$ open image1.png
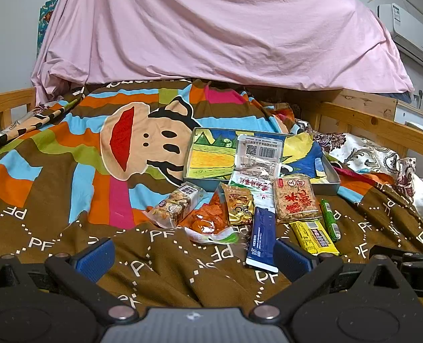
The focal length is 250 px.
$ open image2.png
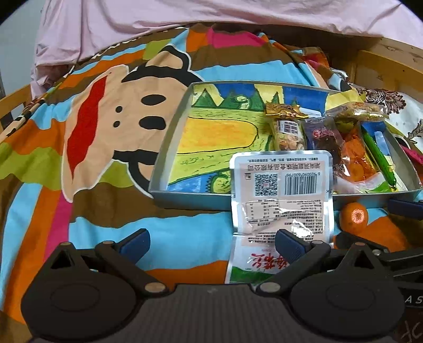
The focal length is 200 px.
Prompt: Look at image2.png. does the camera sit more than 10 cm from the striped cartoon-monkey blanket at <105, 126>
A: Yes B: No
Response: A

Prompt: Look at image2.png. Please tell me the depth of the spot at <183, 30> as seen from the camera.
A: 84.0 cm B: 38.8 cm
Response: B

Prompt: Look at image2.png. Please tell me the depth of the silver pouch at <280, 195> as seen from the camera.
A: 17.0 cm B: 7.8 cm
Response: A

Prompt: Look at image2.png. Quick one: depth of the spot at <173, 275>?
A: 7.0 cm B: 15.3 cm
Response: B

